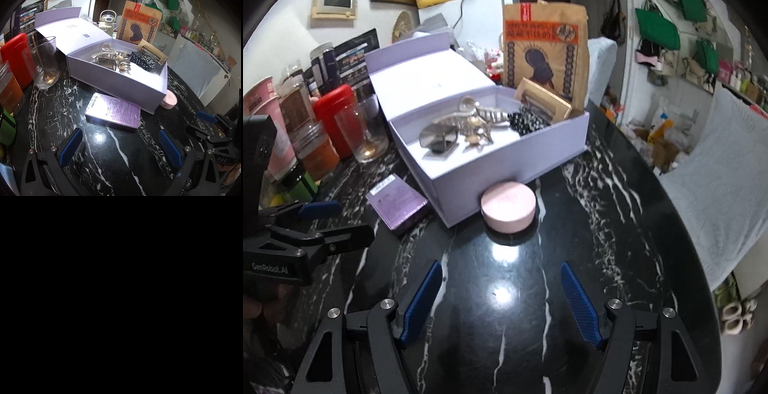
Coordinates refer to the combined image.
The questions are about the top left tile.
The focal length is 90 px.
- the point at <50, 97> range from camera: 16.0 cm
- estimated depth of the small tan carton at <152, 51>: 24.7 cm
- line length the open lilac box at <123, 84> to the dotted black scrunchie at <143, 60>: 17.1 cm
- camera range to the point at <150, 150>: 13.4 cm
- lens-to-round pink compact at <169, 100> distance: 18.8 cm
- the open lilac box at <123, 84> depth value: 16.1 cm
- distant one of the dotted black scrunchie at <143, 60>, the flat purple packet at <114, 111>: the dotted black scrunchie
